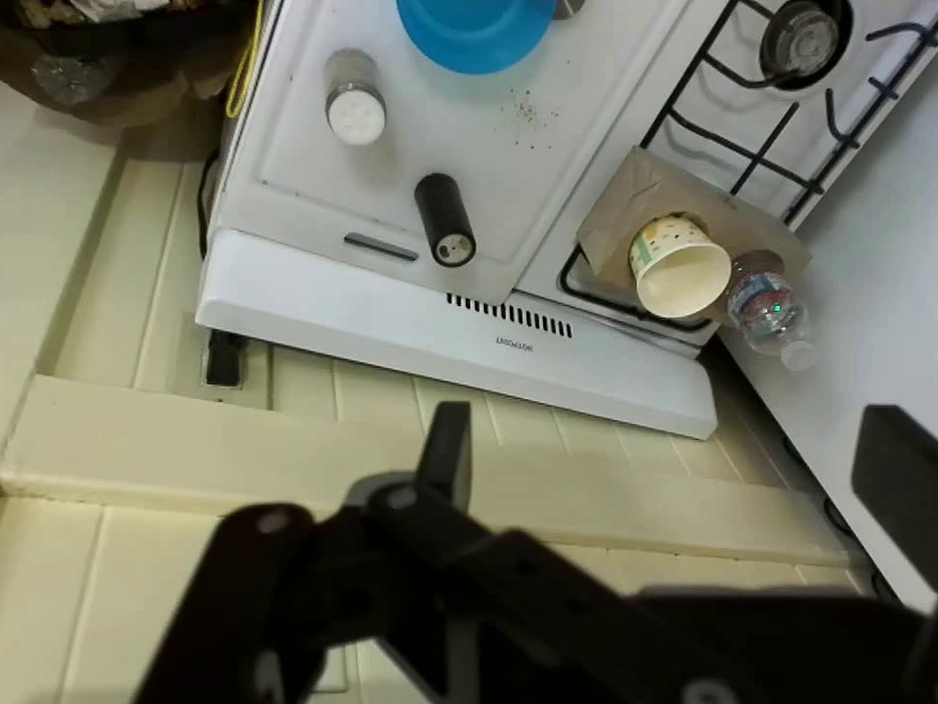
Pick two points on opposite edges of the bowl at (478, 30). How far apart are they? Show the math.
True span ≈ 10.1 cm
Edges: (409, 37), (542, 37)
Apparent span = 542 - 409 = 133 px
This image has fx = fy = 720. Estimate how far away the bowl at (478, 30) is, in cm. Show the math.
Distance = focal length × true span / apparent span = 720 × 10.1 / 133 = 54.7 cm
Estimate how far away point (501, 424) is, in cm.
74.4
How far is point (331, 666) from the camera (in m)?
0.467
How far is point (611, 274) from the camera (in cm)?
70.1
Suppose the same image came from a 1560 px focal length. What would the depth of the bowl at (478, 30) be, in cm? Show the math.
Distance = focal length × true span / apparent span = 1560 × 10.1 / 133 = 118.5 cm
